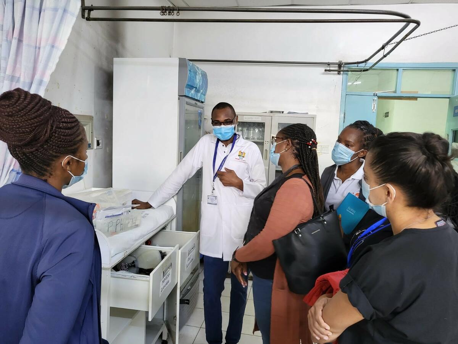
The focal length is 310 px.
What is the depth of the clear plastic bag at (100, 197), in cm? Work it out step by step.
Opposite edges: (68, 195), (131, 192)
True size ~ 38.8 cm
Apparent size = sqrt((131 - 68)**2 + (195 - 192)**2) = 63 px
Depth = focal length * true size / apparent size = 310 * 38.8 / 63 = 190.9 cm
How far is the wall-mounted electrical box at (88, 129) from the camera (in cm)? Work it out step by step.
Opposite edges: (78, 114), (92, 149)
True size ~ 28.7 cm
Apparent size = sqrt((92 - 78)**2 + (149 - 114)**2) = 38 px
Depth = focal length * true size / apparent size = 310 * 28.7 / 38 = 234.1 cm
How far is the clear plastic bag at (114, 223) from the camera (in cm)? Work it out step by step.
Opposite edges: (93, 222), (141, 218)
True size ~ 26.7 cm
Apparent size = sqrt((141 - 93)**2 + (222 - 218)**2) = 48 px
Depth = focal length * true size / apparent size = 310 * 26.7 / 48 = 172.4 cm
